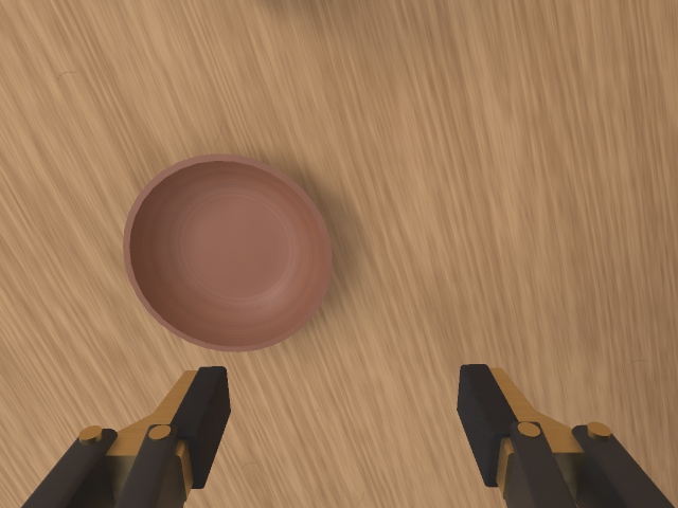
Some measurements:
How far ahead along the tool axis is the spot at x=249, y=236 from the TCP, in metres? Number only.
0.106
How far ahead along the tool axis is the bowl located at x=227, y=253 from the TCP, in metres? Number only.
0.106
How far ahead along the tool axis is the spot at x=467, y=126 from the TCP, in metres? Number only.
0.111
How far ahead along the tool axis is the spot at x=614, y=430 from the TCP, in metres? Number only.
0.108
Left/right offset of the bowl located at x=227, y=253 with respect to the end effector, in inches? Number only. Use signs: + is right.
-2.3
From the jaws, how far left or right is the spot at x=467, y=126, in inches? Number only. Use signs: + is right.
2.3
